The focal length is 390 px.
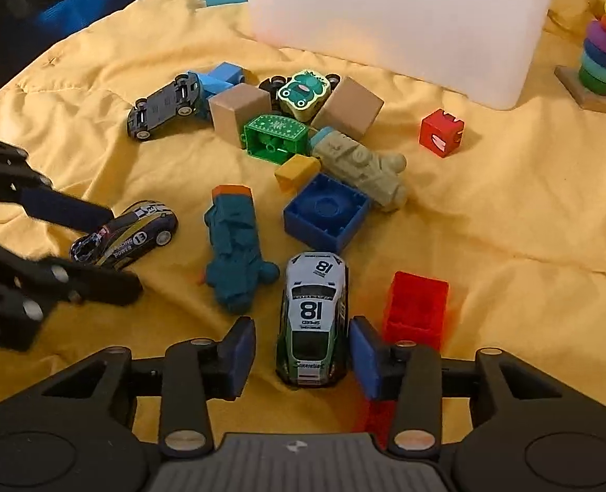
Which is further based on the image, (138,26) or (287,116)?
(138,26)

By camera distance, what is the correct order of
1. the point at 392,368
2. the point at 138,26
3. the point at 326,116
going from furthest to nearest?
the point at 138,26, the point at 326,116, the point at 392,368

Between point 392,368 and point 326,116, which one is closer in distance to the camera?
point 392,368

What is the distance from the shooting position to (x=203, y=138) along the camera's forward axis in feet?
0.837

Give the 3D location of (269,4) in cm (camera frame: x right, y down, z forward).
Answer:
(-2.9, -20.8, 28.9)

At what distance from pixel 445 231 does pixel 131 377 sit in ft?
0.545

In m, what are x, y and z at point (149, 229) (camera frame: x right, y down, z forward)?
(-0.081, -0.009, 0.195)

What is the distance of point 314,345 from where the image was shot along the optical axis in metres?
0.146

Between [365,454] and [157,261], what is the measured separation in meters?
0.169

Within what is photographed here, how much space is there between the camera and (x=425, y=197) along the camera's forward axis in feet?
0.680

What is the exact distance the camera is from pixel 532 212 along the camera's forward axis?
0.197 m

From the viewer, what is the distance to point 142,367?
0.090 meters

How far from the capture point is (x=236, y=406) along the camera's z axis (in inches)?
6.00

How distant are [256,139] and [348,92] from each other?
63mm

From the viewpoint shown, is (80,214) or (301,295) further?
(80,214)

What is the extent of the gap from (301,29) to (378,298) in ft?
0.794

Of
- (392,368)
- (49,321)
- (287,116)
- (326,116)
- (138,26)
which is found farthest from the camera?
(138,26)

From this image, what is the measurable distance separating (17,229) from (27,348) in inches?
5.79

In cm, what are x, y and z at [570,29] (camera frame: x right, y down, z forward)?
(30.2, -24.2, 31.1)

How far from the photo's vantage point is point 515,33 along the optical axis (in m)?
0.205

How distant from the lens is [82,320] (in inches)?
6.91

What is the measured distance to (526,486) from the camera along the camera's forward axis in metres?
0.040

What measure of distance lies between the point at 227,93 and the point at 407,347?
0.204 metres
